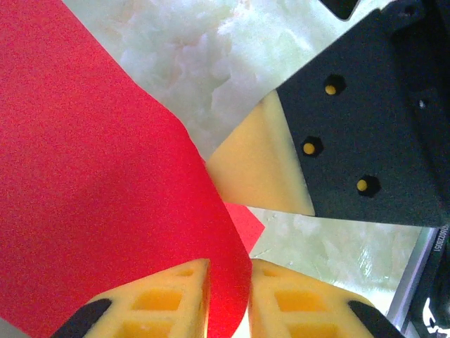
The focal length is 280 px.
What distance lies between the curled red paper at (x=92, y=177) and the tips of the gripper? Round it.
Approximately 0.07 m.
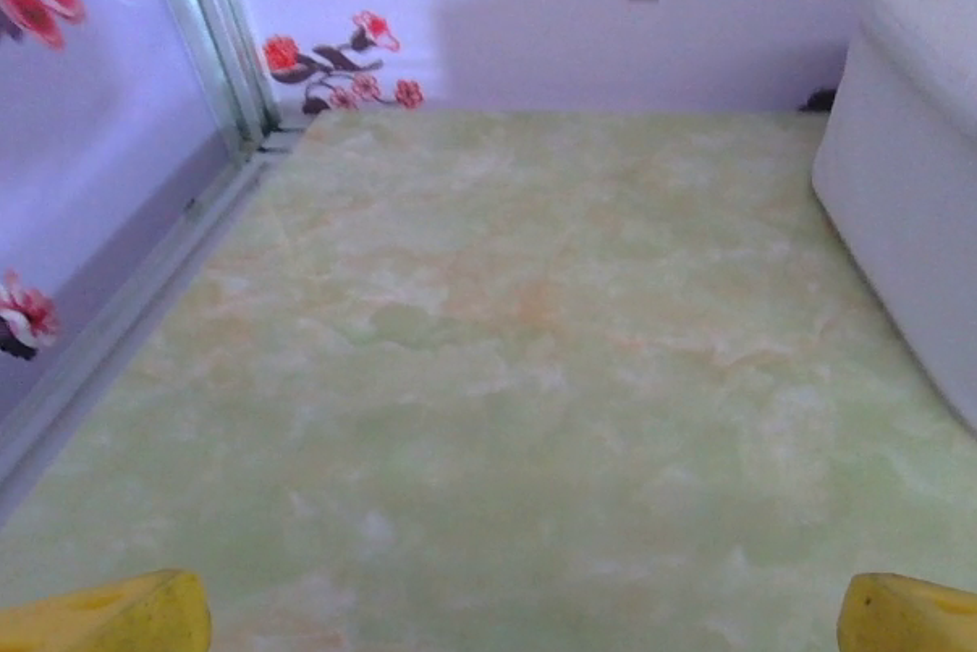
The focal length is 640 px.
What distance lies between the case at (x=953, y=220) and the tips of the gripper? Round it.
Approximately 0.21 m.
